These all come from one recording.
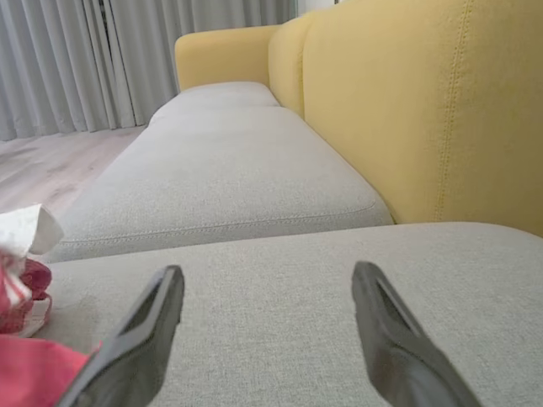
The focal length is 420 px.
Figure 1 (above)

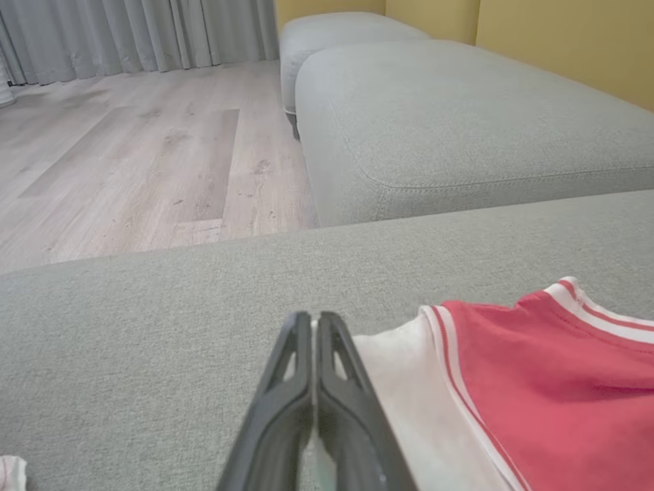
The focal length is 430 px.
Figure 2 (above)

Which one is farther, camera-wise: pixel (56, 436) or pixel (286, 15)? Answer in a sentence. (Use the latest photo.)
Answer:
Looking at pixel (56, 436) and pixel (286, 15), the one further back is pixel (286, 15).
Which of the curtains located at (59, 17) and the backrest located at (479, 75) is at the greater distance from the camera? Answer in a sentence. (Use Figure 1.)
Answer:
Between the curtains located at (59, 17) and the backrest located at (479, 75), the object deeper in the scene is the curtains.
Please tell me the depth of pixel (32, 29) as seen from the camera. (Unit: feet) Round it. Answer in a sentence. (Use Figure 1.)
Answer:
Pixel (32, 29) sits 11 ft from the camera.
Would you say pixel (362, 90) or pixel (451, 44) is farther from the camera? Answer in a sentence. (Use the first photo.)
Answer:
Ranking pixel (362, 90) and pixel (451, 44) by depth, the farther comes out as pixel (362, 90).
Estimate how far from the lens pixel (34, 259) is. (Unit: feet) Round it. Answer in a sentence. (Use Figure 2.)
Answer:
Pixel (34, 259) has a depth from the camera of 4 ft.
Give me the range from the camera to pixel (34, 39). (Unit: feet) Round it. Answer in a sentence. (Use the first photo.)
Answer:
The distance between the lens and pixel (34, 39) is 11 ft.
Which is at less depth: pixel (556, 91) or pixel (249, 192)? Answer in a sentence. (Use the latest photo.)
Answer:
Weighing pixel (556, 91) against pixel (249, 192) for camera distance, the nearer is pixel (556, 91).
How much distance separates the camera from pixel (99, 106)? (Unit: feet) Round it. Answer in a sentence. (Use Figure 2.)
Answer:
The image puts pixel (99, 106) at a depth of 8 ft.
